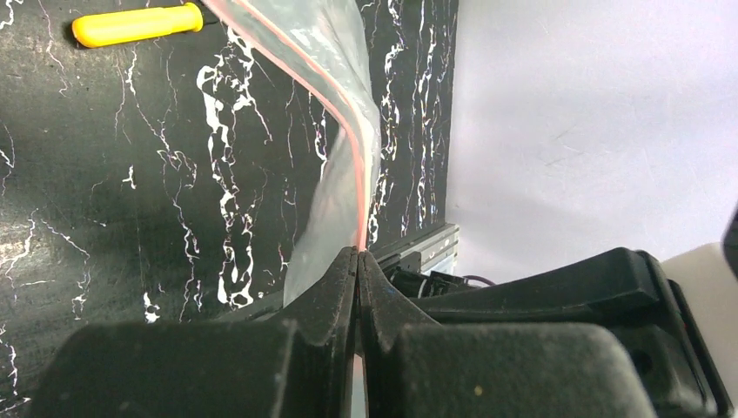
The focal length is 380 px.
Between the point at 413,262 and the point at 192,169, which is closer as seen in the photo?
the point at 192,169

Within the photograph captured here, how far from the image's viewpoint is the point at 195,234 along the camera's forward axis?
30.9 cm

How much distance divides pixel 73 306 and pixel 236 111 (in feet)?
0.62

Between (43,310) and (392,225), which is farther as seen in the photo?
(392,225)

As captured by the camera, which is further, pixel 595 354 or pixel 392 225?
pixel 392 225

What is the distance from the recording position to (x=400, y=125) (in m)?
0.57

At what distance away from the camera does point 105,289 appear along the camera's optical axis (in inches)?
10.11

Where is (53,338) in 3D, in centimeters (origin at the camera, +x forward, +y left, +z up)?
(23.5, 19.6, -8.0)

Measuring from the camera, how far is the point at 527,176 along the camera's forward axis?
730 millimetres

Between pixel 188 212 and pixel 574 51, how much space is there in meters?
0.68

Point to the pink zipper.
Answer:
(352,139)

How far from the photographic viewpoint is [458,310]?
0.16 meters

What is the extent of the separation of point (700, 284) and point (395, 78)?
0.47m

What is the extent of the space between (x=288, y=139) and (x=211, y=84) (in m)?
0.10

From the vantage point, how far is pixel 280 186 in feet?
1.26

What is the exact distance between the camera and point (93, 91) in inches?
9.26

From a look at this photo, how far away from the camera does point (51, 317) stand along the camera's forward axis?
0.23 m

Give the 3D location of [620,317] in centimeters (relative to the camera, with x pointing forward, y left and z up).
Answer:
(13.3, -9.2, -3.8)
